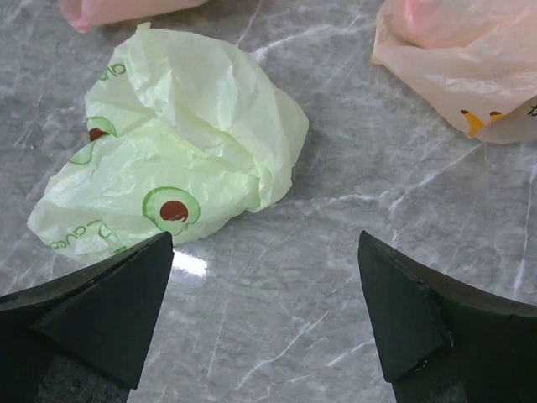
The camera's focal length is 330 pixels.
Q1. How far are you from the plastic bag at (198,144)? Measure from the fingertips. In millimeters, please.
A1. 116 millimetres

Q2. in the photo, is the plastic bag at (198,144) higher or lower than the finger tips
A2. higher

